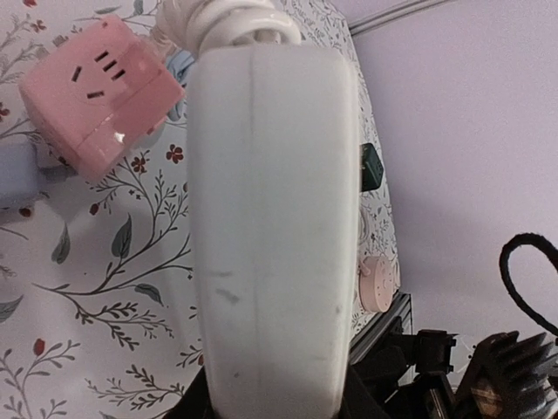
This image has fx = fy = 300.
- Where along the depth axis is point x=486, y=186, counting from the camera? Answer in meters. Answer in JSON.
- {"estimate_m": 0.560}
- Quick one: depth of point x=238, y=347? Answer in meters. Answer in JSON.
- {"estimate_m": 0.051}
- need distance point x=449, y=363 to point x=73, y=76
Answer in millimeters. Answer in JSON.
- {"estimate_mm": 587}
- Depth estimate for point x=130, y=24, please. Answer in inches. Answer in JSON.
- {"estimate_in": 8.2}
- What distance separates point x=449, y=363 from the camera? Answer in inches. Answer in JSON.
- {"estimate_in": 15.7}
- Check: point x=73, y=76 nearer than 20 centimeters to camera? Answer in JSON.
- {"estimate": true}
